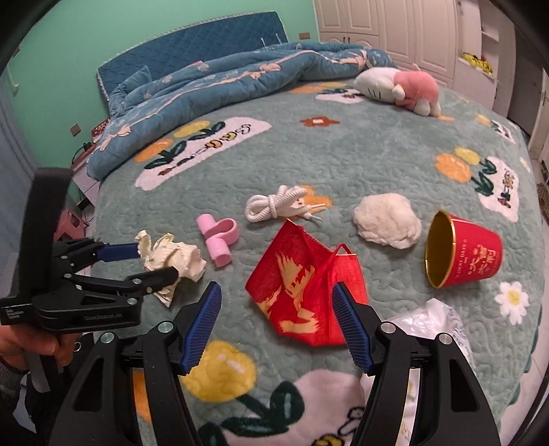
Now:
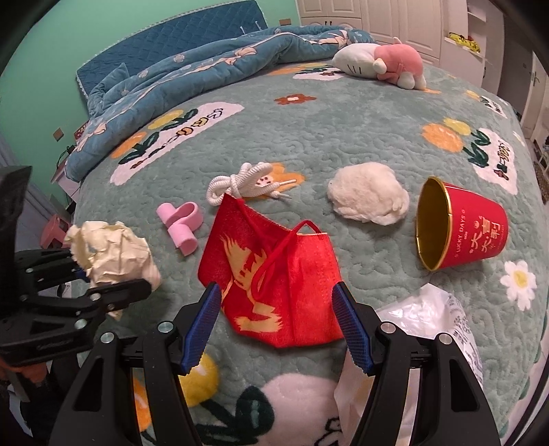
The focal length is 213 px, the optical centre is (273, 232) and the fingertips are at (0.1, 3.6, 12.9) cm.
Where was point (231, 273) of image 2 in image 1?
[281, 284]
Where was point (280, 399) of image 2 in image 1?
[310, 392]
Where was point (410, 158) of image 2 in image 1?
[424, 188]
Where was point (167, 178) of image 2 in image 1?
[201, 190]
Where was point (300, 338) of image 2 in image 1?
[332, 339]
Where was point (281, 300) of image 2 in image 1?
[319, 307]
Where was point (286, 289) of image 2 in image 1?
[325, 298]
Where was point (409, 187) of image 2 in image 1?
[421, 215]
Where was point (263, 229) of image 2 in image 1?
[314, 250]
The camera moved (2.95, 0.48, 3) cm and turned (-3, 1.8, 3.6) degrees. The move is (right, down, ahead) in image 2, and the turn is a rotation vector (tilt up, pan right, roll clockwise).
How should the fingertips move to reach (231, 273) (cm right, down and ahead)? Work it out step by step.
In image 1: (281, 284)
Lens distortion: small
With the camera's turn undone = (281, 284) rotated by (3, -1.8, -3.6) degrees = (277, 272)
Parallax in x = 277 - 231 = 46 px
Pixels from centre = 277 - 273 = 4 px
Depth = (focal length * move right - pixels from centre * move ahead) / parallax = (213 * 2.95 - 4 * 3) / 46 = (628.35 - 12) / 46 = 616.35 / 46 = 13.4 cm
Right of the camera ≈ -2.8 cm
Down from the camera ≈ 2.6 cm
From the fingertips = (right, down, depth) - fingertips = (-2.8, 2.6, 13.4) - (0.1, 3.6, 12.9) = (-2.9, -1.0, 0.5) cm
Between the fingers? maybe
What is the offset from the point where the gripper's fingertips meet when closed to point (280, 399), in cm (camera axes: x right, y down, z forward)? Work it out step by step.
In image 1: (310, 392)
Lens distortion: too large to triangulate
Estimated depth ≈ 11.7 cm
Right of the camera ≈ 0.5 cm
Down from the camera ≈ 11.9 cm
From the fingertips = (right, down, depth) - fingertips = (0.5, 11.9, 11.7) - (0.1, 3.6, 12.9) = (0.4, 8.3, -1.2) cm
Between the fingers? no
